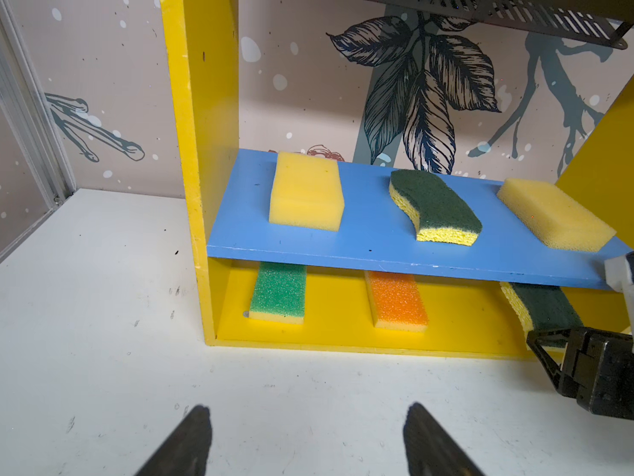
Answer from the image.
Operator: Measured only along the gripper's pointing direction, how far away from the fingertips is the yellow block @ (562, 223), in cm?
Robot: It's 22.7 cm.
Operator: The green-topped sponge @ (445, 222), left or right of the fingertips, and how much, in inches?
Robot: Should be 5.6 in right.
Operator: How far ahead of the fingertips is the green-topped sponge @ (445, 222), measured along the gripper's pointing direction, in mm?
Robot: Roughly 206 mm ahead of the tips.
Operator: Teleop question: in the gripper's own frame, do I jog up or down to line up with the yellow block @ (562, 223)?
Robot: In the gripper's frame, the vertical direction toward the yellow block @ (562, 223) is down.
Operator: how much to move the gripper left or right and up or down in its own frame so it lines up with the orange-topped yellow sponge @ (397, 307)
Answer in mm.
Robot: It's 124 mm right and 146 mm down in the gripper's frame.
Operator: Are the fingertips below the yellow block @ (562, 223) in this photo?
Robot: Yep.
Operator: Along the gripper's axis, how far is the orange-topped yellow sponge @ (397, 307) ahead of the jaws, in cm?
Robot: The orange-topped yellow sponge @ (397, 307): 24.6 cm.
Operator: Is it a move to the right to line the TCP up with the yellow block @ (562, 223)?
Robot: yep
